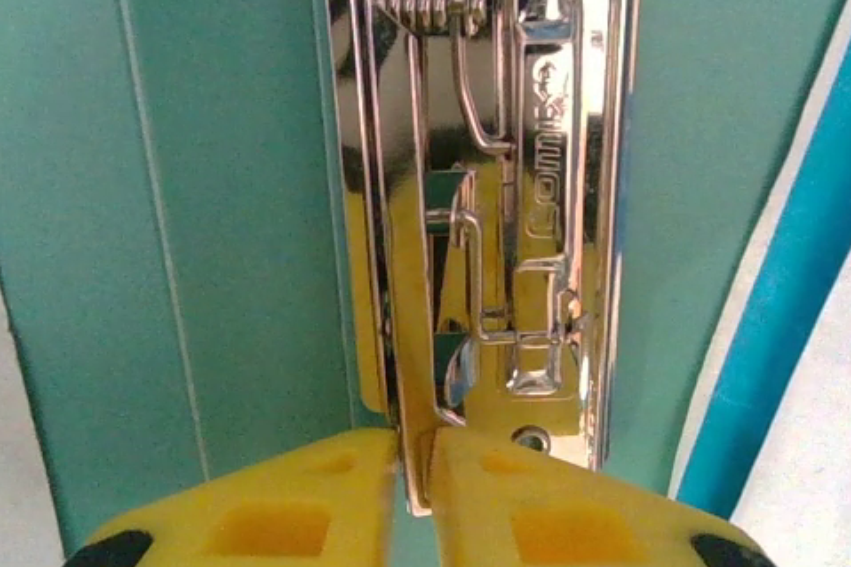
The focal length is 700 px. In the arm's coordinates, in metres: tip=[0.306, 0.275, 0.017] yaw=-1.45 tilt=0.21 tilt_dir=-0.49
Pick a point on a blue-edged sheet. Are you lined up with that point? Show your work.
Blue-edged sheet: at (839, 192)
Going straight down, the gripper lands at: (418, 459)
Error right in the image ≈ 0.054 m
Error up in the image ≈ 0.036 m
Image right, in the arm's axes = (cos(yaw), sin(yaw)) = (cos(-1.45), sin(-1.45)) = (0.121, -0.993)
Image up, in the arm's axes = (-sin(yaw), cos(yaw)) = (0.993, 0.121)
Move = error right × image right + error up × image up = 0.054 × (0.121, -0.993) + 0.036 × (0.993, 0.121) = (0.042, -0.049) m
Target = tip + move = (0.306, 0.275) + (0.042, -0.049) = (0.348, 0.226) m
Distance to move = √(0.042² + (-0.049)²) = 0.065 m
Lined up (within 0.02 m)? 0.065 ≥ 0.02, so no
